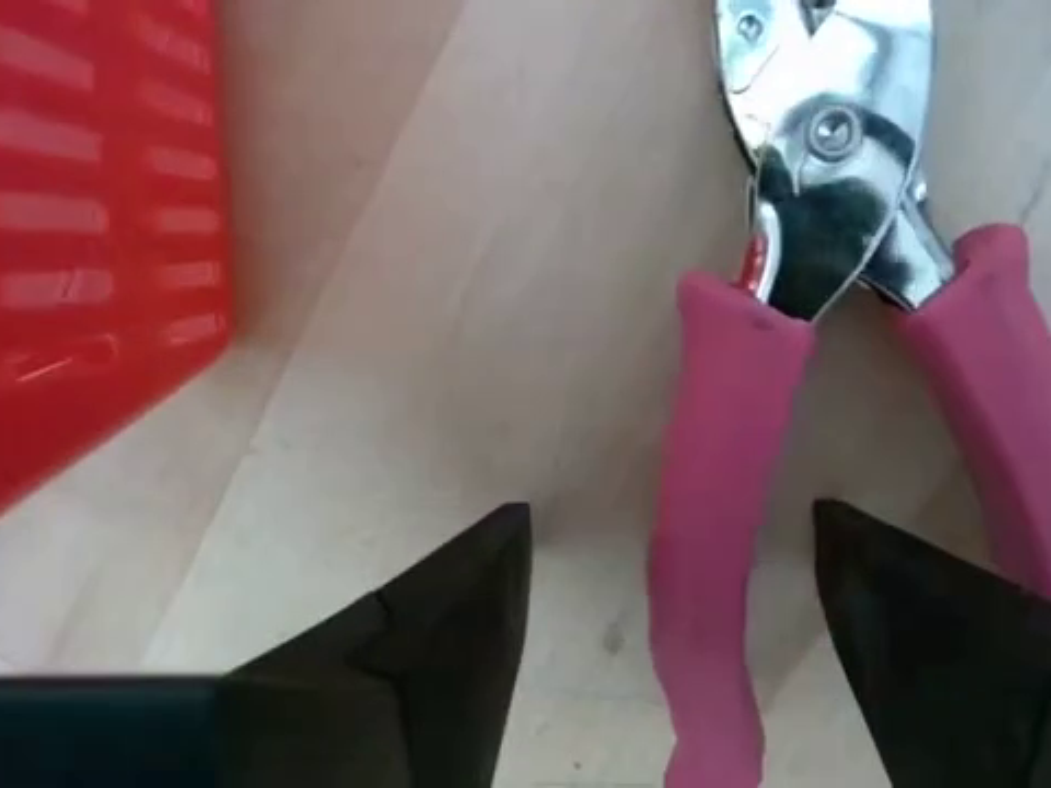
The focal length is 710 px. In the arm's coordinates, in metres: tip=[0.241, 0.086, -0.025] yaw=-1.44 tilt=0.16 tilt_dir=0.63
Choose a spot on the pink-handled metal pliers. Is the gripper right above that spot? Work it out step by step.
Pink-handled metal pliers: at (826, 62)
Spot straight below the gripper: (671, 527)
Offset right in the image ≈ 0.014 m
Offset up in the image ≈ 0.060 m
Image right, in the arm's axes = (cos(yaw), sin(yaw)) = (cos(-1.44), sin(-1.44)) = (0.130, -0.991)
Image up, in the arm's axes = (-sin(yaw), cos(yaw)) = (0.991, 0.130)
Move = offset right * image right + offset up * image up = 0.014 * (0.130, -0.991) + 0.060 * (0.991, 0.130) = (0.061, -0.006) m
New position = tip + move = (0.241, 0.086) + (0.061, -0.006) = (0.302, 0.080) m
Length of the move = sqrt(0.061^2 + (-0.006)^2) = 0.061 m
Lined up (within 0.02 m)? 0.061 >= 0.02, so no
